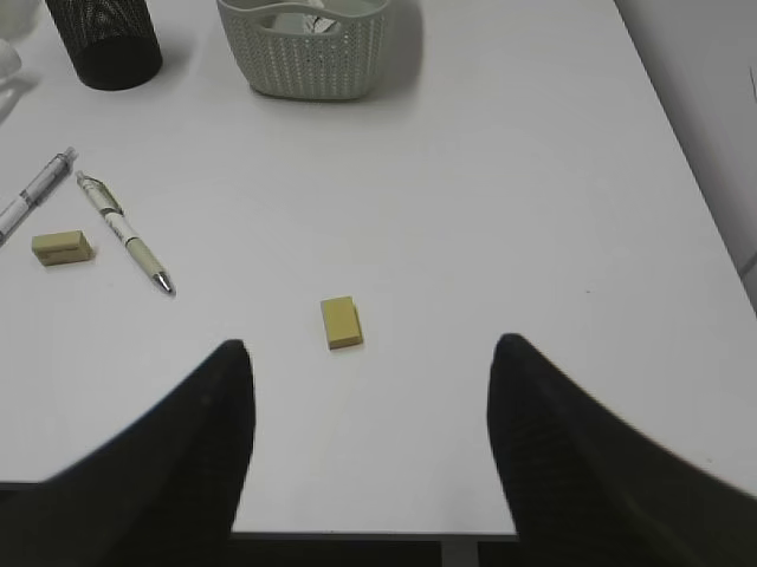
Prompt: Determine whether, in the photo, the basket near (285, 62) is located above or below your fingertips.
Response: In the photo, the basket near (285, 62) is above the fingertips.

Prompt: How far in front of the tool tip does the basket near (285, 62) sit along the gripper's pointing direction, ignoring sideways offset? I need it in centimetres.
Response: I'd say 41.5 centimetres.

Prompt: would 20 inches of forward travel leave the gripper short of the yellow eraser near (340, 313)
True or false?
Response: False

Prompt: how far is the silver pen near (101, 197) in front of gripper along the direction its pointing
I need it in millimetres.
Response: Looks like 327 millimetres.

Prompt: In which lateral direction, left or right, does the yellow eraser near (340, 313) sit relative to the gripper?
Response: Left, I think.

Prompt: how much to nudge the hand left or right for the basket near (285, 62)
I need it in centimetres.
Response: Around 6.7 centimetres left.

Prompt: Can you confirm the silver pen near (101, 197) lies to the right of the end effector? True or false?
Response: False

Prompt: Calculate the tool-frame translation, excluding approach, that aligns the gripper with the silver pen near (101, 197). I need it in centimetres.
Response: Go 20.0 centimetres left and 6.5 centimetres down.

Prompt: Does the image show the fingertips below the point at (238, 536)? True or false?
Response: False.

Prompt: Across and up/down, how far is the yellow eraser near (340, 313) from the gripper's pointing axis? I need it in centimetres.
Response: Move 1.9 centimetres left and 11.5 centimetres down.

